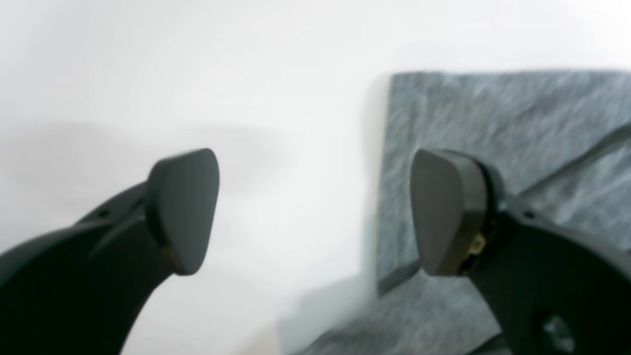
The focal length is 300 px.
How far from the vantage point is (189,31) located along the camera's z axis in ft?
0.61

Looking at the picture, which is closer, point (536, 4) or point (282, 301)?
point (536, 4)

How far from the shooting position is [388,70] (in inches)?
6.63

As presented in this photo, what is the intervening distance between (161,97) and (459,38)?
7.26 inches

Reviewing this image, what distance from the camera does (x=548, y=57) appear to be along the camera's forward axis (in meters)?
0.15

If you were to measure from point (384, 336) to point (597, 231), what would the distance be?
14.2 cm

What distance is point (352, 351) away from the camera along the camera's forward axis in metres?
0.20

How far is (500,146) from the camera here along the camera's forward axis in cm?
16.4

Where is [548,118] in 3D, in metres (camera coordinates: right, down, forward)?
(0.127, -0.032, 0.157)

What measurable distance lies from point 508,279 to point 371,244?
0.405 ft

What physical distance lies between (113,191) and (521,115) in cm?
27.2

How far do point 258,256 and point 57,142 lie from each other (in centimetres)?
16.9

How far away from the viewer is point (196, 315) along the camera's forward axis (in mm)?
226

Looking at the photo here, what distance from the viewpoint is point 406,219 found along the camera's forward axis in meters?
0.18

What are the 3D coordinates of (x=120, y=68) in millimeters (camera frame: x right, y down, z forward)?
(-129, -72, 199)

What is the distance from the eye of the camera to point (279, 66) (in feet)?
0.59

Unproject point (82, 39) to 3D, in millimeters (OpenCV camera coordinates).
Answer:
(-155, -92, 200)

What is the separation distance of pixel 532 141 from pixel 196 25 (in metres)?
0.21

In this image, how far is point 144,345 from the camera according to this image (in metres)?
0.24
